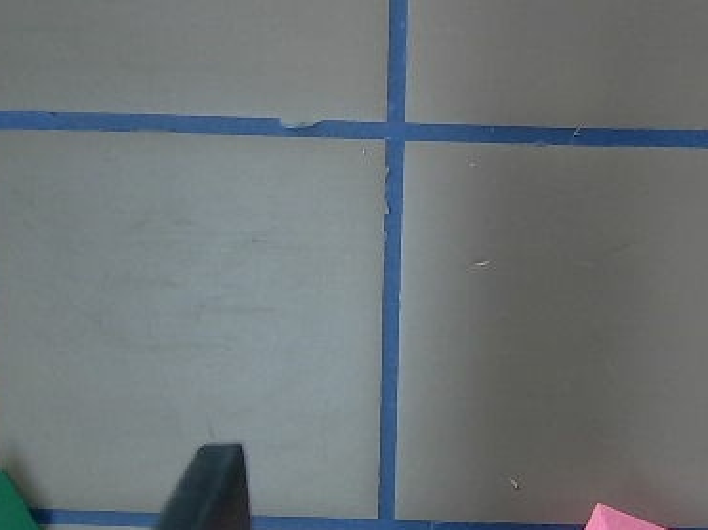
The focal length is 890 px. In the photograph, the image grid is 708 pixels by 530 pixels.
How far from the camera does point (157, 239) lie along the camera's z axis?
51.8cm

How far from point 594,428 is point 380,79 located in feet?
0.774

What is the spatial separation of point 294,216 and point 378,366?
10.0 centimetres

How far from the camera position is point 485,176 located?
0.490m

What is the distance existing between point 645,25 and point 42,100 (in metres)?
0.331

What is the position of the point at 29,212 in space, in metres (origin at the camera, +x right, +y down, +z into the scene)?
(-0.181, -0.030, 0.523)

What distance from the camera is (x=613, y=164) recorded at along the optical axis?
0.480 meters

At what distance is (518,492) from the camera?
528 millimetres

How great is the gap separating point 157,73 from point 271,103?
6.4 cm

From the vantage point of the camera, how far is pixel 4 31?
0.502m

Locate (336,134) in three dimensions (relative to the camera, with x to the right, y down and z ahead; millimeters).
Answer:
(-9, -72, 494)

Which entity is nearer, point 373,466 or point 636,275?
point 636,275

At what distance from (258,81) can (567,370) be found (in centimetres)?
23.9

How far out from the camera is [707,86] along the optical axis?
0.466 meters

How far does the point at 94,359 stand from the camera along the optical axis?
538 millimetres

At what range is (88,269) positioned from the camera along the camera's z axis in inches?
20.73

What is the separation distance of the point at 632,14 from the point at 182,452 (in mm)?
360

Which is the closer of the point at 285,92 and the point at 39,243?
the point at 285,92

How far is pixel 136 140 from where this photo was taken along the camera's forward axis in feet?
1.663

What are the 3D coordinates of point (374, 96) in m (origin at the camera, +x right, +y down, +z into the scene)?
(0.012, -0.092, 0.487)

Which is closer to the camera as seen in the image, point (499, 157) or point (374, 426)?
point (499, 157)
